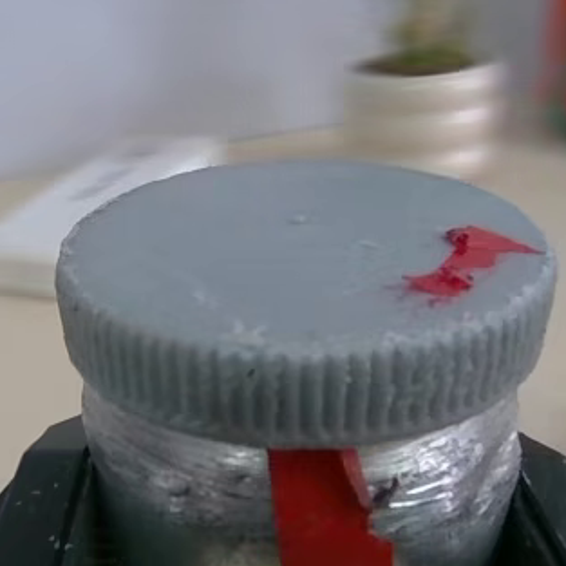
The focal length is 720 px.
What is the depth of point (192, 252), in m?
0.068
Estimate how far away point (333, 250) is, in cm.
6.8
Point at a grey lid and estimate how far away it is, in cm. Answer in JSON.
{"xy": [237, 302], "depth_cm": 6.0}
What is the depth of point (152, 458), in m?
0.063
